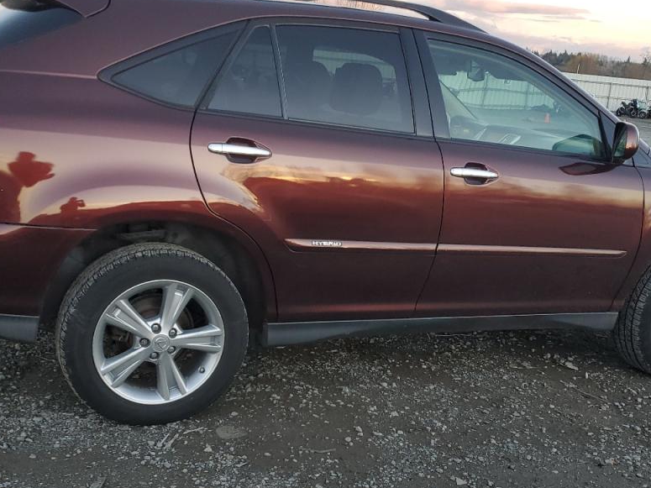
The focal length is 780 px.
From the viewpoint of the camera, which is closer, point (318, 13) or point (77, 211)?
point (77, 211)

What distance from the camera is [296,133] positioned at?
332 cm

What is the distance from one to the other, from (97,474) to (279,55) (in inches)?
74.3

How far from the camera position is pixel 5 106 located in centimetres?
290

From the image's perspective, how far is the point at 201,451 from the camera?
10.3 ft

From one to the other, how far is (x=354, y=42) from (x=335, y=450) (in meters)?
1.82

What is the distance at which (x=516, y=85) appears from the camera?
13.0 feet

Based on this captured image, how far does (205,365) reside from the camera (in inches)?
131

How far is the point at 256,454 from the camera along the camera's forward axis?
317cm

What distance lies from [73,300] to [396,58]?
1815 millimetres

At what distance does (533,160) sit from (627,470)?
1478 millimetres

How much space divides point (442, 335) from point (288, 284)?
5.42 ft

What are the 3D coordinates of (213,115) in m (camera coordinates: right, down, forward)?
(-0.46, -0.52, 3.20)

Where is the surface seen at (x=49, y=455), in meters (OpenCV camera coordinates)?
(-1.07, 0.82, 2.99)

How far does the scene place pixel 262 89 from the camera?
11.0 feet

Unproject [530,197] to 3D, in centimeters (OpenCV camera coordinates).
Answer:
(98, -22, 379)

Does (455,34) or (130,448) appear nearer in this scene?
(130,448)

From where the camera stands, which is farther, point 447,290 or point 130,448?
point 447,290

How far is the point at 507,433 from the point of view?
3.55 m

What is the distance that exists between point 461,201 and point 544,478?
49.7 inches

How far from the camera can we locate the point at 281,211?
3.28 m
